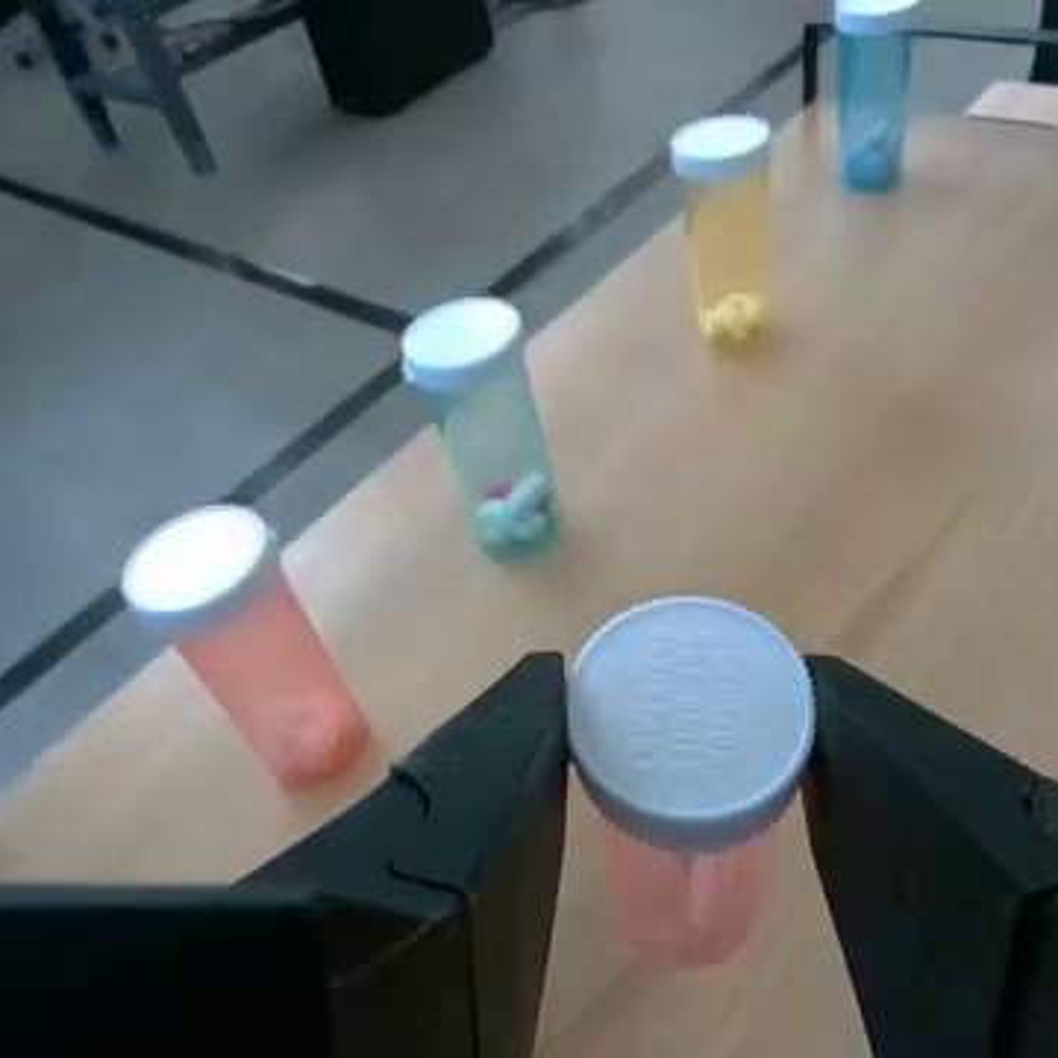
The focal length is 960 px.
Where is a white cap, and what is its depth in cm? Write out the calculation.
Location: (686, 689)
Edges: (690, 598), (690, 847)
Apparent size = 847 - 598 = 249 px
Real size ≈ 2.7 cm
Distance from the camera = focal length × real size / apparent size = 960 × 2.7 / 249 = 10.4 cm
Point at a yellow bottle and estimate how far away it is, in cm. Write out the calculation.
Location: (718, 145)
Edges: (720, 119), (720, 345)
Apparent size = 345 - 119 = 226 px
Real size ≈ 6.3 cm
Distance from the camera = focal length × real size / apparent size = 960 × 6.3 / 226 = 26.8 cm
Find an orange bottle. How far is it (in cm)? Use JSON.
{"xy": [204, 574], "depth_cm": 17.0}
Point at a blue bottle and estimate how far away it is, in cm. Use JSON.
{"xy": [871, 48], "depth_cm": 30.8}
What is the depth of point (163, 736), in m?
0.222
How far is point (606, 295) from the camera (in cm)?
31.7
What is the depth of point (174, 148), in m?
3.018
